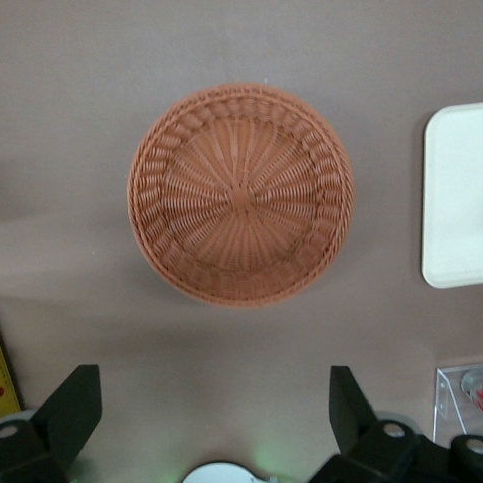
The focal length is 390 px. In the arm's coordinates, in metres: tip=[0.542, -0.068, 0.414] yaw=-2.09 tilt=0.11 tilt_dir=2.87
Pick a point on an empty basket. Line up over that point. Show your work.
Empty basket: at (239, 194)
Going straight down, the gripper lands at: (228, 206)
Offset right in the image ≈ 0.016 m
Offset up in the image ≈ 0.017 m
Image right, in the arm's axes = (cos(yaw), sin(yaw)) = (cos(-2.09), sin(-2.09)) = (-0.496, -0.868)
Image up, in the arm's axes = (-sin(yaw), cos(yaw)) = (0.868, -0.496)
Move = offset right × image right + offset up × image up = 0.016 × (-0.496, -0.868) + 0.017 × (0.868, -0.496) = (0.007, -0.022) m
Goal = tip + move = (0.542, -0.068) + (0.007, -0.022) = (0.549, -0.090) m
Length of the move = √(0.007² + (-0.022)²) = 0.023 m
Lined up before moving (within 0.02 m)? 0.023 ≥ 0.02, so no
